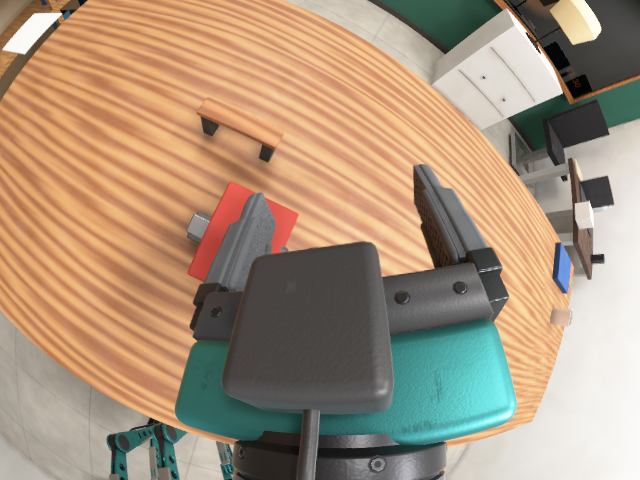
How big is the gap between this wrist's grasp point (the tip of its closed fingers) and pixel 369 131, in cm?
28.9

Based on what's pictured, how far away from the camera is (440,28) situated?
143.3 centimetres

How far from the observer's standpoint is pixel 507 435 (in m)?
1.201

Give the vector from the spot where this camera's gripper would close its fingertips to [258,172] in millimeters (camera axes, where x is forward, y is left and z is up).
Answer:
(167, 96, 64)

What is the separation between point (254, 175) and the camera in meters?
0.320

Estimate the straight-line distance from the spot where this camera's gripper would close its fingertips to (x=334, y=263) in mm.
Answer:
108

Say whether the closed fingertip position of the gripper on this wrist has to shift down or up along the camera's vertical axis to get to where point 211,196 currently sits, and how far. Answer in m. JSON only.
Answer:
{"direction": "up", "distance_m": 0.029}

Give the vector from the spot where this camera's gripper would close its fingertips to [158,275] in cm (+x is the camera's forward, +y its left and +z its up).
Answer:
(11.4, 22.0, -7.4)

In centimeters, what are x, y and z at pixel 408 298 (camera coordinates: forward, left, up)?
(6.6, -2.5, -1.7)

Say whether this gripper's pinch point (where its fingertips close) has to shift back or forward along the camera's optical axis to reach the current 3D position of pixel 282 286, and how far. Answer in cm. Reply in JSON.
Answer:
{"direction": "back", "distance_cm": 10.4}

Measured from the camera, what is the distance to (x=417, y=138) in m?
0.425

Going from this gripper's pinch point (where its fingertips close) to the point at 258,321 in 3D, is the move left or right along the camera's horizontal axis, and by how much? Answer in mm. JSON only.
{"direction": "left", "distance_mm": 25}

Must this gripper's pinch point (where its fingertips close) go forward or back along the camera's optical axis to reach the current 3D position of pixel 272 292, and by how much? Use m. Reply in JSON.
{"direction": "back", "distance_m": 0.104}

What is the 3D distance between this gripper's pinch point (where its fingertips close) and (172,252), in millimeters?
240

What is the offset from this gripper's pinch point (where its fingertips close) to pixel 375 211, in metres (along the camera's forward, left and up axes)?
(0.223, -0.074, 0.016)

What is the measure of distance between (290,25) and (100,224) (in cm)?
47.9

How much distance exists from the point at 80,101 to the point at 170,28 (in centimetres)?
20.8

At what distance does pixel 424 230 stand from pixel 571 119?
266.1 cm

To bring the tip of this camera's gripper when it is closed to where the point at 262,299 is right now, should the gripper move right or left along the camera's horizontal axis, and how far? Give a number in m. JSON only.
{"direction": "left", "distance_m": 0.025}

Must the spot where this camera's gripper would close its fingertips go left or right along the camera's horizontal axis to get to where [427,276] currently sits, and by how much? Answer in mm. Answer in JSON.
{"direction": "right", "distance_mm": 20}
